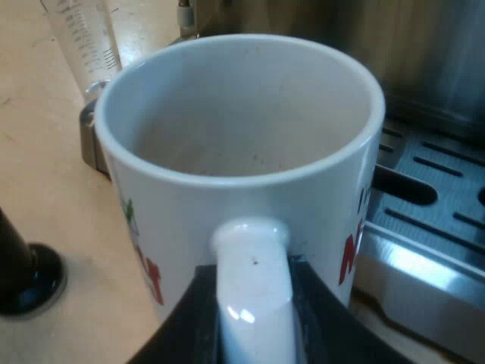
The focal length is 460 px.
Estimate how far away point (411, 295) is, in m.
0.245
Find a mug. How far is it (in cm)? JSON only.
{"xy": [239, 138], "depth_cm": 18.4}
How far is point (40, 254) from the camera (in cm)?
30.1
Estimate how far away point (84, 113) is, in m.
0.330
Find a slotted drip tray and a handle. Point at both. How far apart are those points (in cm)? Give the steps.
Slotted drip tray: at (421, 263), depth ≈ 23.8 cm
Handle: at (255, 292), depth ≈ 9.2 cm
Offset across the image ≈ 8.9 cm
Depth offset = 23.8 − 9.2 = 14.6 cm
Distance = √(offset across the image² + depth offset²) = √(8.9² + 14.6²) = 17.1 cm
